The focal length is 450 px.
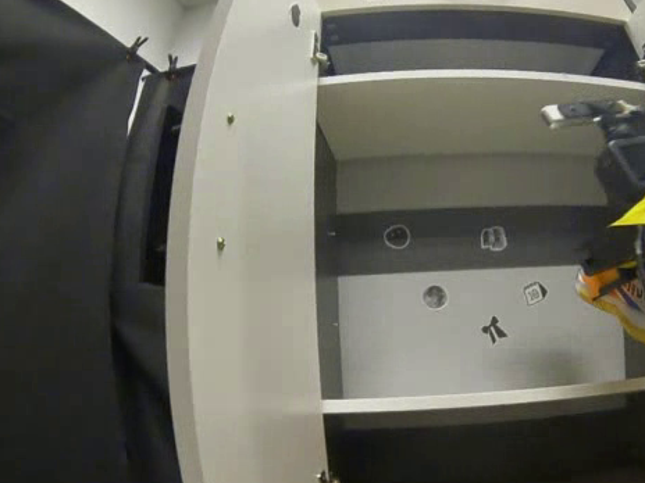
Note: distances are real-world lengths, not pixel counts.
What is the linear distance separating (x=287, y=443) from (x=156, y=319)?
0.66 metres

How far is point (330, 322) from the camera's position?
2.057 ft

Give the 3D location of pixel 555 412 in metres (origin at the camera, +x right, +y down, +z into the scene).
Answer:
(0.370, 0.307, 0.590)

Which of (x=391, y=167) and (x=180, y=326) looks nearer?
(x=180, y=326)

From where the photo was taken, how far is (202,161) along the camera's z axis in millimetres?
257

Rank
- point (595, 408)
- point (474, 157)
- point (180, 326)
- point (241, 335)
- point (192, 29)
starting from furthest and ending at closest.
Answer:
point (192, 29) > point (474, 157) > point (595, 408) > point (241, 335) > point (180, 326)

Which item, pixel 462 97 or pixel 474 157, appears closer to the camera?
pixel 462 97

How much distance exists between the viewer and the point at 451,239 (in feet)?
2.42

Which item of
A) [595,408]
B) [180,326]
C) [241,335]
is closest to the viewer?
[180,326]

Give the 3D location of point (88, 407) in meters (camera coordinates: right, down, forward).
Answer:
(-0.507, 0.351, 0.773)

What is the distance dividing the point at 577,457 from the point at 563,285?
0.34 metres

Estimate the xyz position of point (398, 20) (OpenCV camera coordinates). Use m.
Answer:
(0.094, -0.397, 0.607)

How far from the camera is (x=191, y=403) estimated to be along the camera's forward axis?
0.700ft

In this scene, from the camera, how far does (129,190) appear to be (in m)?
1.00

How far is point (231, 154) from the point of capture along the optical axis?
0.984 ft

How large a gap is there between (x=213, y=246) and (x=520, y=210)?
620 millimetres

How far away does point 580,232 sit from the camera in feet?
2.28

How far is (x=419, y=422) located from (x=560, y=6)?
791mm

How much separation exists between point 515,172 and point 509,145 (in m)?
0.06

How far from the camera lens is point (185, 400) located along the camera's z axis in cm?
21.5

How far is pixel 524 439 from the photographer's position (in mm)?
589

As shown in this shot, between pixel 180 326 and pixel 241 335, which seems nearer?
pixel 180 326

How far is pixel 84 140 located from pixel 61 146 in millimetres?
71
